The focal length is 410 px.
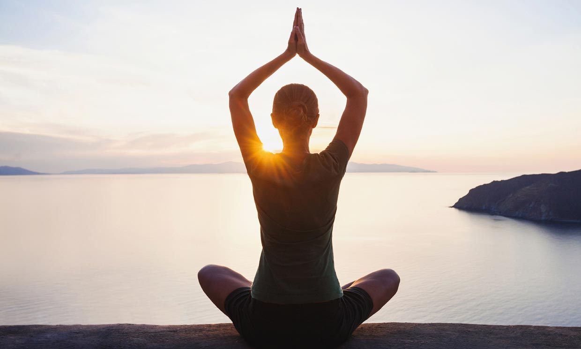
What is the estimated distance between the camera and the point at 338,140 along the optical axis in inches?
103

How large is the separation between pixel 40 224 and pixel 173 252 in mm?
25079

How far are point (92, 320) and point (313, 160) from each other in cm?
2282

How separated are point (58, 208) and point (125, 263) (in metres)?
47.7

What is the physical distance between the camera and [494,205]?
208 feet

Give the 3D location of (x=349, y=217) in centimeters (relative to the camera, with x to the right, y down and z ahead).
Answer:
(938, 678, 6488)

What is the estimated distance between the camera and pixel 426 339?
134 inches

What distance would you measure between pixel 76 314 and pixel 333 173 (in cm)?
2393

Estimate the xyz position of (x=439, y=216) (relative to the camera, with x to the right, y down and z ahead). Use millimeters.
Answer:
(24155, 6863, 66375)

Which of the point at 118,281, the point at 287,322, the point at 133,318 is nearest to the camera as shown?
the point at 287,322

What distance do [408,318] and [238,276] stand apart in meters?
21.4

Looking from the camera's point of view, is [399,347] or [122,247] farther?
[122,247]

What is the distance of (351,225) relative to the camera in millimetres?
55844

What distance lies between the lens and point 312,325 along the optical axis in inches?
106

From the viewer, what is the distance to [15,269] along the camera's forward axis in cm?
3023

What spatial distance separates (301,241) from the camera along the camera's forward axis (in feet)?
8.37

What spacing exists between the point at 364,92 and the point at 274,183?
0.93 m

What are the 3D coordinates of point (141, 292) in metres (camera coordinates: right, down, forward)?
(-9.45, 7.43, 25.97)

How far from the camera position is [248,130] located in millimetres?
2611

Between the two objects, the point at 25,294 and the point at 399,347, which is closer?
the point at 399,347

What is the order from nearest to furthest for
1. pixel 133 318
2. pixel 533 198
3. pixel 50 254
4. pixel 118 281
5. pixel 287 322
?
pixel 287 322 < pixel 133 318 < pixel 118 281 < pixel 50 254 < pixel 533 198

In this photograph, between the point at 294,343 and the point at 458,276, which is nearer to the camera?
the point at 294,343

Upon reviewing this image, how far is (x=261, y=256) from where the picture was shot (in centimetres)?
282
